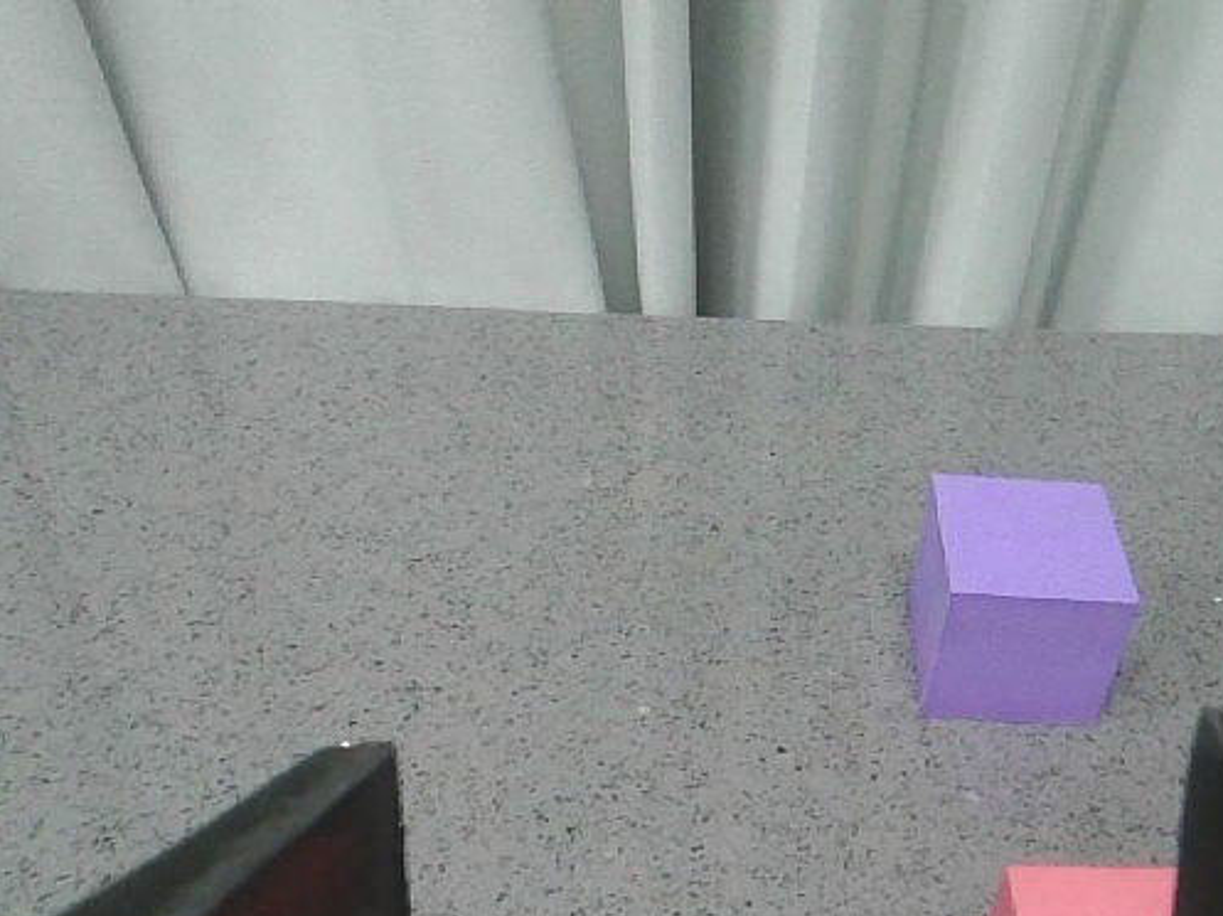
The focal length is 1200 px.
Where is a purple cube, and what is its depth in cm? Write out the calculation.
Pixel: (1022, 584)
Opposite edges: (1016, 719), (1032, 480)
Apparent size = sqrt((1032 - 1016)**2 + (719 - 480)**2) = 240 px
Real size ~ 8.2 cm
Distance from the camera = focal length * real size / apparent size = 1200 * 8.2 / 240 = 41.0 cm
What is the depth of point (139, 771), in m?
0.375
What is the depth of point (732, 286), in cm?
63.0
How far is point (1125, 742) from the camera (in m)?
0.412
